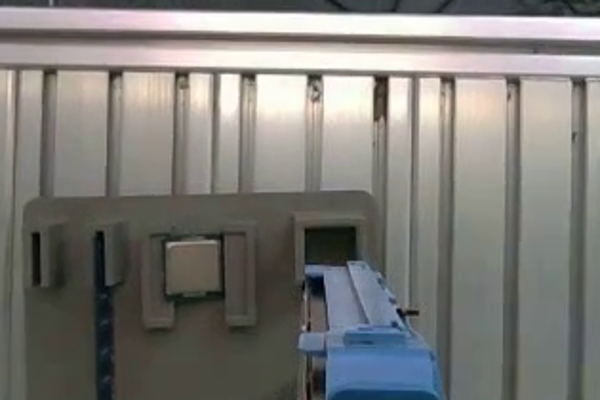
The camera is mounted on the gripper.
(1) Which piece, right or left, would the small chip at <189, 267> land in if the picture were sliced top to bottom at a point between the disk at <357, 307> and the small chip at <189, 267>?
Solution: left
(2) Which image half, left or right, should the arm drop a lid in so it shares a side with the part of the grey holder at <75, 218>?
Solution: left
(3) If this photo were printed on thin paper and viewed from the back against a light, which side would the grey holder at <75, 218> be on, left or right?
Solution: right
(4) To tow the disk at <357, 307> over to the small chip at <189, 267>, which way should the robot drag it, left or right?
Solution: left
